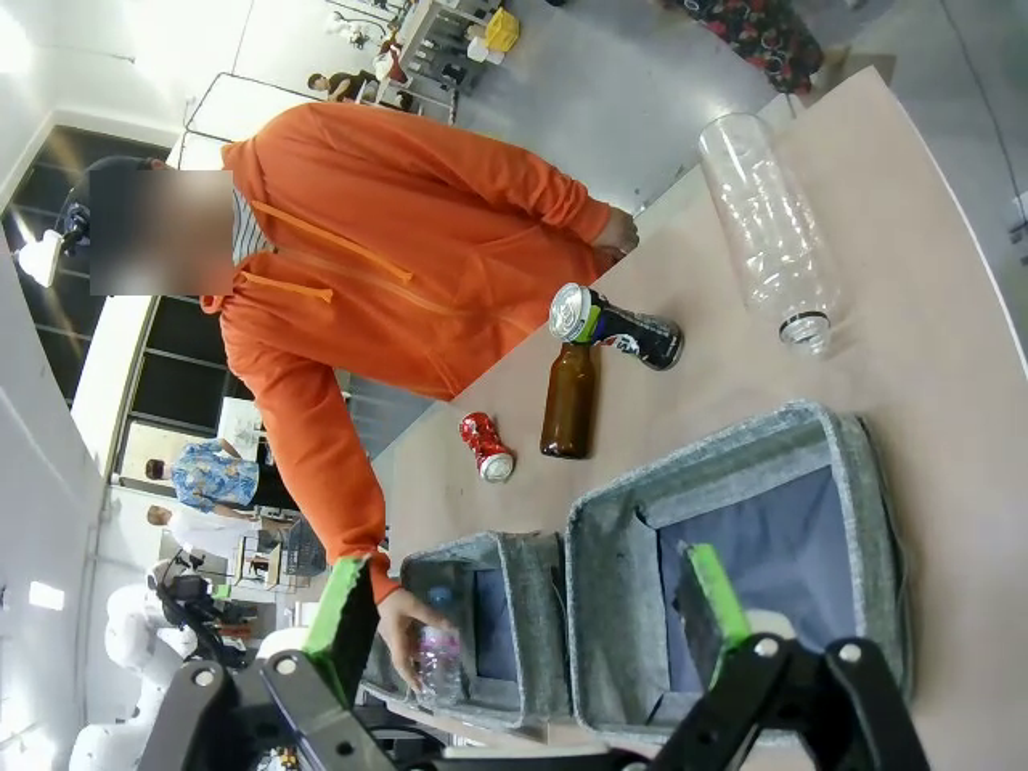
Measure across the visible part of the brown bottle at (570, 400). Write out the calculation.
Physical size: about 5.3 cm
Edge pixels: (548, 397), (592, 404)
Size in the image = sqrt((592 - 548)^2 + (404 - 397)^2) = 45 px
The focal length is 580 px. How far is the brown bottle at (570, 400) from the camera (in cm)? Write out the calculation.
Distance from the camera = focal length * physical size / size in the image = 580 * 5.3 / 45 = 68.3 cm
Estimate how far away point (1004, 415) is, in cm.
27.6
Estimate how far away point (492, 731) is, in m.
0.726
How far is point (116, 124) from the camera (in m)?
4.499
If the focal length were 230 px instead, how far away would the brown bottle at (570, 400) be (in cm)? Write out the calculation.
Distance from the camera = focal length * physical size / size in the image = 230 * 5.3 / 45 = 27.1 cm
